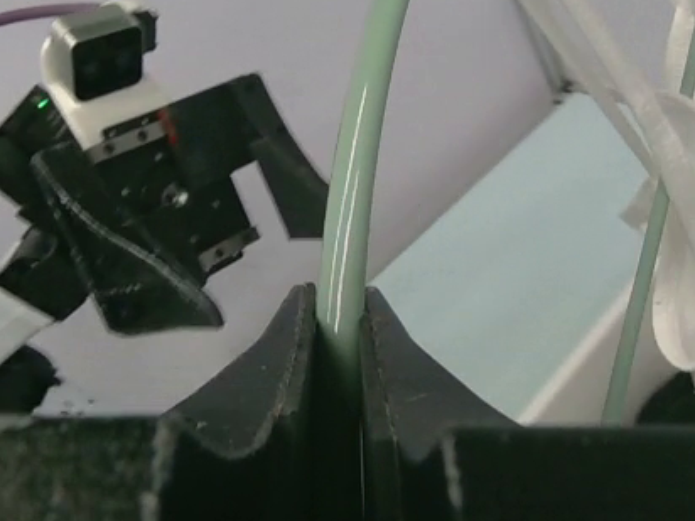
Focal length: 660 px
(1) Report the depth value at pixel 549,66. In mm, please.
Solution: That's 1135 millimeters.
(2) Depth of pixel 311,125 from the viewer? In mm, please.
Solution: 966 millimeters.
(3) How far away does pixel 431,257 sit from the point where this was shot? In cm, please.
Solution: Its depth is about 99.9 centimeters.
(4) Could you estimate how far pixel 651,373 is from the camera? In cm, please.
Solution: It's roughly 61.3 centimeters from the lens.
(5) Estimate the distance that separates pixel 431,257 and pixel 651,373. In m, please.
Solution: It's about 0.430 meters.
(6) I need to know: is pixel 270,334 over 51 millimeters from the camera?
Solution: Yep.
